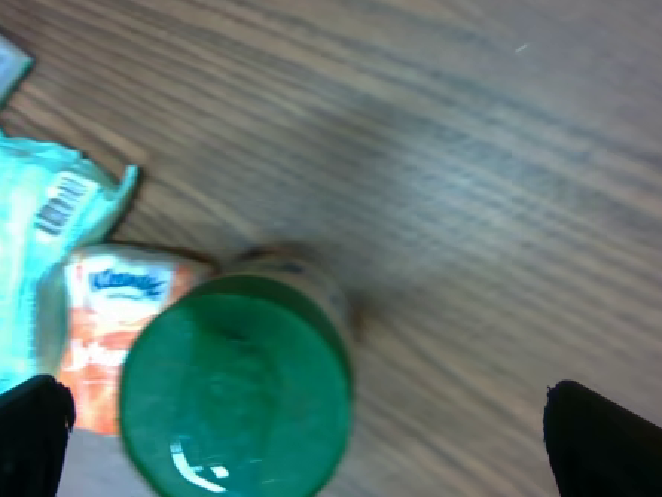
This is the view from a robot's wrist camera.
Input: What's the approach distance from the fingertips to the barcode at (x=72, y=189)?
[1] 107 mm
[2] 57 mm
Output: 1
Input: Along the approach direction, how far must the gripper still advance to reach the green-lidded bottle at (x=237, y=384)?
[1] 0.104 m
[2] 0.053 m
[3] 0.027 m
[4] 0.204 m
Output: 3
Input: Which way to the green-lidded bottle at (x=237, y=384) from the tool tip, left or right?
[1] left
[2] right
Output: 1
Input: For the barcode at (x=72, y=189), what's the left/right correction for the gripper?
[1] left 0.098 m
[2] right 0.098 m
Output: 1
